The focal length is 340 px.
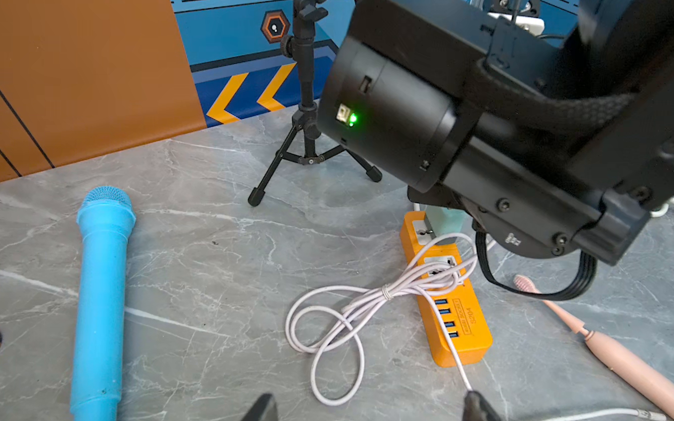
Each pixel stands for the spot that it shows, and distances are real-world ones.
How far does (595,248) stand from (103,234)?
1.316 feet

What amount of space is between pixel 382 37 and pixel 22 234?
1.496ft

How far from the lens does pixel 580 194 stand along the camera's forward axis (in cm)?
11.8

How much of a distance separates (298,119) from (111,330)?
26.6 centimetres

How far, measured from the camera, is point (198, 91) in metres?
0.536

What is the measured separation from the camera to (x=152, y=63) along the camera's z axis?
485mm

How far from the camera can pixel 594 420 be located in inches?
10.59

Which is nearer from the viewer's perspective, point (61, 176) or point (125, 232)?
point (125, 232)

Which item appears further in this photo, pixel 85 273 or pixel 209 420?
pixel 85 273

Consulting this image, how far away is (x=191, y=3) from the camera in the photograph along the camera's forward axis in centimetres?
46.7

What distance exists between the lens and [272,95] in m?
0.600

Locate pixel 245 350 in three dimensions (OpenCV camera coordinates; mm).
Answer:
(-81, 120, 316)

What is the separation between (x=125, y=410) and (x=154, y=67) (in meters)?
0.394

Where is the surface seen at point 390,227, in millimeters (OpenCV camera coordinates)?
(68, 20, 413)

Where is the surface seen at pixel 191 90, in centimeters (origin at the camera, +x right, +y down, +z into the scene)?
(-21.1, -16.6, 53.1)

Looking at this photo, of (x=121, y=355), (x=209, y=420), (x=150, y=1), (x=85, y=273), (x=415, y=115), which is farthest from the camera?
(x=150, y=1)

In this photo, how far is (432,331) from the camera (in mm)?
305

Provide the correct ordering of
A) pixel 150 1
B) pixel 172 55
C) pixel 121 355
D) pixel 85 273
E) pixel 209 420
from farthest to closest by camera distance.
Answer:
1. pixel 172 55
2. pixel 150 1
3. pixel 85 273
4. pixel 121 355
5. pixel 209 420

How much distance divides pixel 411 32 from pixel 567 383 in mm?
329

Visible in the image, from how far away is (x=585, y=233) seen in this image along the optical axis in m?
0.123

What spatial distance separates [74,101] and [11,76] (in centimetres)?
5.7

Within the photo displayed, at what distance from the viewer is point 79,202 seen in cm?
43.5

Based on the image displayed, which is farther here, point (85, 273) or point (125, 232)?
point (125, 232)
